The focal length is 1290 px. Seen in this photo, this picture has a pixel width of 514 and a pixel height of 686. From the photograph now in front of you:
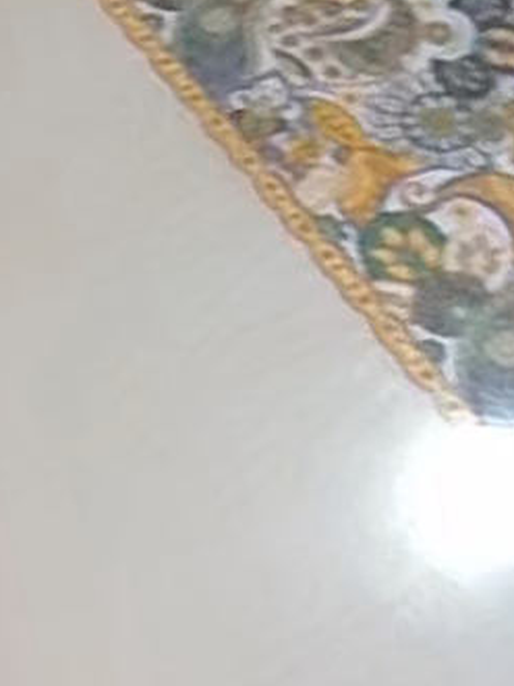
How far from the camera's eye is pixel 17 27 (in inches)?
27.79

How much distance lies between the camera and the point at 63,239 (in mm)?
625

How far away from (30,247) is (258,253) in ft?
0.354

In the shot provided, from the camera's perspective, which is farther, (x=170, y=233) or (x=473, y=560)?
(x=170, y=233)

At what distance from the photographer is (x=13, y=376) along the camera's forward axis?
0.583 meters

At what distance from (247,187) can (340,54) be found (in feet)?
0.345

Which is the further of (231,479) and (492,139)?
(492,139)

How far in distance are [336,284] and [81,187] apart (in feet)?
0.445

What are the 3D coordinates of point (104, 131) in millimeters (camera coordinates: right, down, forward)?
(-77, -107, 663)

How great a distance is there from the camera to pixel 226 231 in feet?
2.066

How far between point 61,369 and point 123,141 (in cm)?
13.8

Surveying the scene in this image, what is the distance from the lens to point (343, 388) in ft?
1.927

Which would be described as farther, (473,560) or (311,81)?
(311,81)

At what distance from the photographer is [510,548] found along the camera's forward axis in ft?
1.796

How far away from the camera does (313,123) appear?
2.202 ft

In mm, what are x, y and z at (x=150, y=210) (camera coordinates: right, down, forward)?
(-52, -65, 635)

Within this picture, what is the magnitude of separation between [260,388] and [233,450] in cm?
3.4

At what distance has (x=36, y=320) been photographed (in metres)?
0.598

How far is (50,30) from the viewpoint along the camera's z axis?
2.312 feet

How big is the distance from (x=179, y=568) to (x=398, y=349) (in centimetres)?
14.6

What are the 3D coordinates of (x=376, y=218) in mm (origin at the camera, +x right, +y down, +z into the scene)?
(59, -62, 640)
